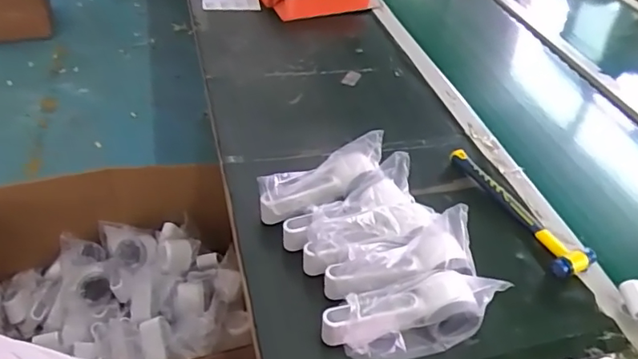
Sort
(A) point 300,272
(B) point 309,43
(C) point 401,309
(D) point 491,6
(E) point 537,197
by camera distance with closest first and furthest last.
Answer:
(C) point 401,309
(A) point 300,272
(E) point 537,197
(B) point 309,43
(D) point 491,6

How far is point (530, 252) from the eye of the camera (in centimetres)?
67.6

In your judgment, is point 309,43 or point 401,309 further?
point 309,43

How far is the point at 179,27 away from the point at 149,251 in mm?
1893

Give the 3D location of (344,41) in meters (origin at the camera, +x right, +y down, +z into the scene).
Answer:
(0.054, -0.295, 1.124)

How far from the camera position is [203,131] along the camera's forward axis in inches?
79.83

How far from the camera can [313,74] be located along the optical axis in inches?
38.57

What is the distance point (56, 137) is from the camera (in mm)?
2004

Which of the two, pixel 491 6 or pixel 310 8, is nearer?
pixel 310 8

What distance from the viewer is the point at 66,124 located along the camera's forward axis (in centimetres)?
204.5

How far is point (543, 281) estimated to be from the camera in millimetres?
652

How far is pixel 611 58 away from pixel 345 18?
1455mm

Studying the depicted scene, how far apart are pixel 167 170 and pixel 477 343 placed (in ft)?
2.032

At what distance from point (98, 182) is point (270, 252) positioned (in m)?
0.446

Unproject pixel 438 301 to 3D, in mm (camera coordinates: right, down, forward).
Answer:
(123, 125, 540)

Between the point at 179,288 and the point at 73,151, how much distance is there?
1.300 m

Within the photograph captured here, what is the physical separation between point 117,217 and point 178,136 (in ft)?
3.550

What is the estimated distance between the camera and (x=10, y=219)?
0.938 meters

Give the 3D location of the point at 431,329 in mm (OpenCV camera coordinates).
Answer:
(121, 161, 565)

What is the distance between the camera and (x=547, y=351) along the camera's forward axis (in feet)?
1.897

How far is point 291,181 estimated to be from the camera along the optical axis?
2.221 ft

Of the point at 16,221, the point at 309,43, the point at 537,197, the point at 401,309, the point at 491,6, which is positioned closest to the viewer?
the point at 401,309

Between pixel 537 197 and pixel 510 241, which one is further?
pixel 537 197
